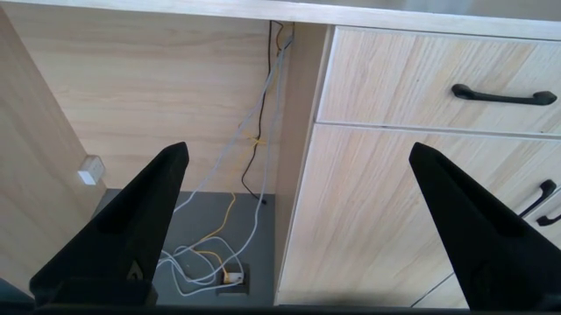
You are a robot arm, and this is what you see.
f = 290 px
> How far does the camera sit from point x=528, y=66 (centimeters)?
In camera coordinates, point x=528, y=66 has a depth of 32.2 centimeters.
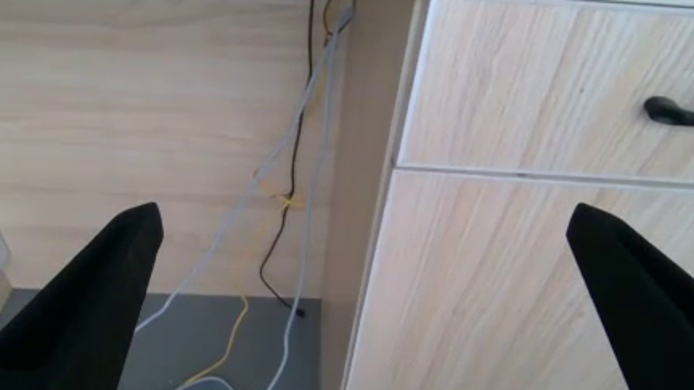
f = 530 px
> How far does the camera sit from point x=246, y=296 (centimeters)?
In camera coordinates, point x=246, y=296 has a depth of 122.8 centimeters.
